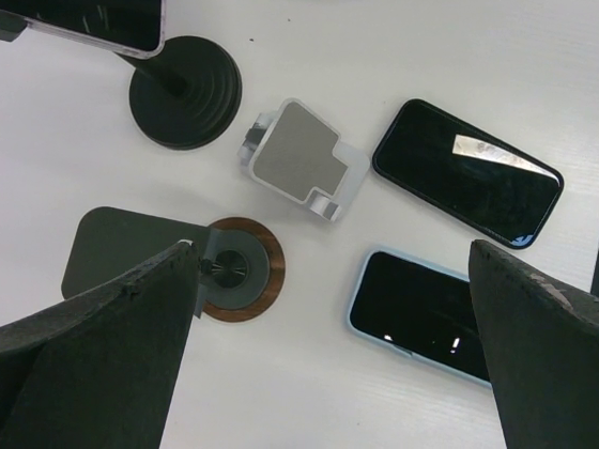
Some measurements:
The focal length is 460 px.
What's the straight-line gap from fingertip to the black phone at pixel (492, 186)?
27.1 cm
